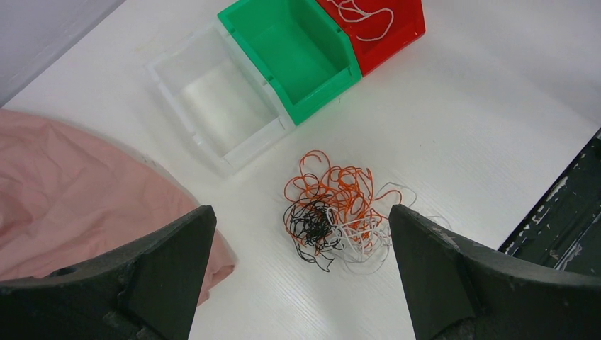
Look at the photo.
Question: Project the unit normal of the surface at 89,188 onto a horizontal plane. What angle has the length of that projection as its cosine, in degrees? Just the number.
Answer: 66

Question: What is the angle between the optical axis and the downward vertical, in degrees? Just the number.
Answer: 12

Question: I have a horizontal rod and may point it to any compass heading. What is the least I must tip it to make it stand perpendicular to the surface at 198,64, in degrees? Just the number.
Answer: 1

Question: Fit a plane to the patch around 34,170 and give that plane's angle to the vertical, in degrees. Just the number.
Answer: 79

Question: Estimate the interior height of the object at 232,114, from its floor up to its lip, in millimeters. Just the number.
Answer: 76

